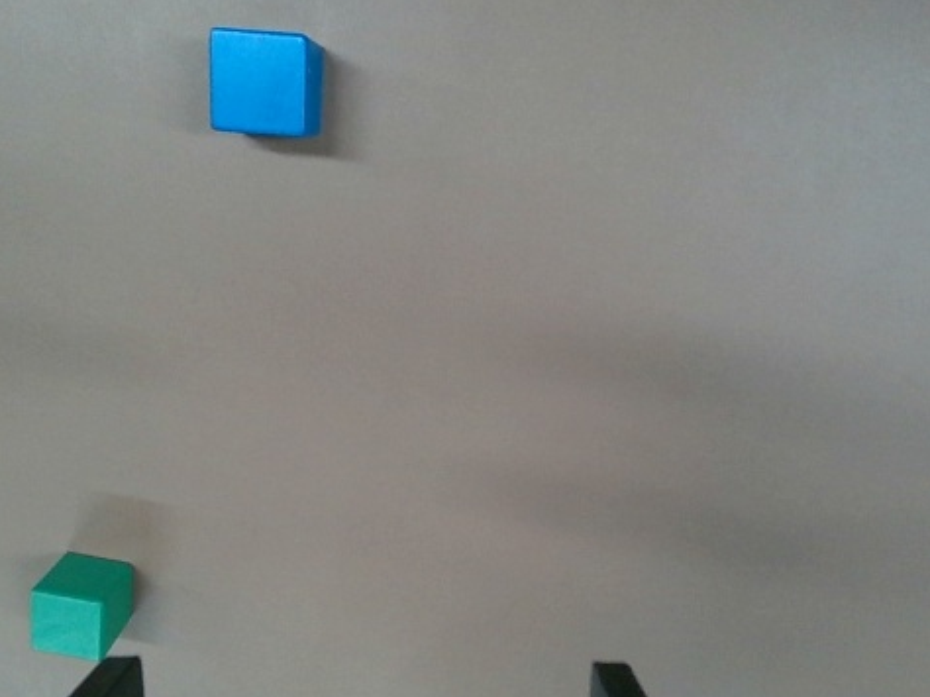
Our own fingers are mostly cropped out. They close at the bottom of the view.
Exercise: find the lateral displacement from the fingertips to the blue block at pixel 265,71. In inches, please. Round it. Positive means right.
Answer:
-3
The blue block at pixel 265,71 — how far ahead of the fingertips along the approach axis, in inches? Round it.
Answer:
10
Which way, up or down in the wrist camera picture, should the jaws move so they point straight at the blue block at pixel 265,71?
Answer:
up
